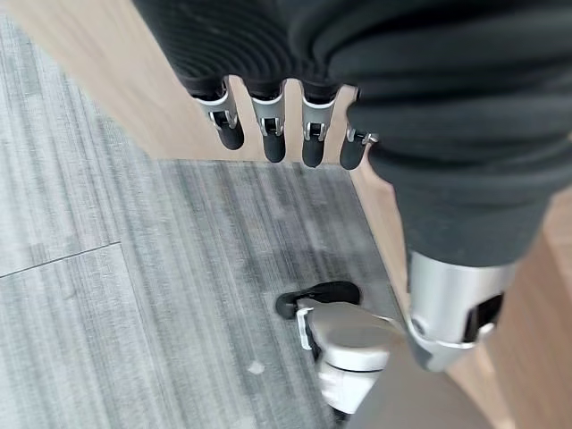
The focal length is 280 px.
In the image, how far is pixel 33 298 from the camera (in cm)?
52.9

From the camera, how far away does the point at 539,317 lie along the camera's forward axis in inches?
21.86

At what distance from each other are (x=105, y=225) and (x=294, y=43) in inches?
24.52

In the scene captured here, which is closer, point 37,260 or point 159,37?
point 159,37

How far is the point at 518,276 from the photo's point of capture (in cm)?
56.2

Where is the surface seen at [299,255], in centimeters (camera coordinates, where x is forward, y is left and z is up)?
(59.7, -1.7, -5.3)

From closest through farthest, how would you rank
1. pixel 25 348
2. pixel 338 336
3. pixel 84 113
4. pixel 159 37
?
pixel 159 37
pixel 338 336
pixel 25 348
pixel 84 113

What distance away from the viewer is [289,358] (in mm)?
565

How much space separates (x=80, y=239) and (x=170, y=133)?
29.5 cm

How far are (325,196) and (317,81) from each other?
540 mm

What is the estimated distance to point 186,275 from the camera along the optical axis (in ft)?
1.853

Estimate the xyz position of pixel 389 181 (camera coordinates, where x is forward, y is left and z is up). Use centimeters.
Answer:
(7.0, -2.4, 1.2)

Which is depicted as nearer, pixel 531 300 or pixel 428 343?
pixel 428 343

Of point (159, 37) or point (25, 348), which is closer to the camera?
point (159, 37)

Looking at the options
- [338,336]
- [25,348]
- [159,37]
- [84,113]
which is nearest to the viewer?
[159,37]

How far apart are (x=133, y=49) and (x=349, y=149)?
0.857 ft

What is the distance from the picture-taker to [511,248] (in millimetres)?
62

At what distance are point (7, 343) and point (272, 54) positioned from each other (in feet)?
2.396

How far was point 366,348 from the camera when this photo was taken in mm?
255

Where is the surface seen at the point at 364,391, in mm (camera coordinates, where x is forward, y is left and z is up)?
(247, -64, -142)

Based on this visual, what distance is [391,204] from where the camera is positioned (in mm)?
573

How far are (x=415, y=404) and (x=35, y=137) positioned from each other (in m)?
0.775

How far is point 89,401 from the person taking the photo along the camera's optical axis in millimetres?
516
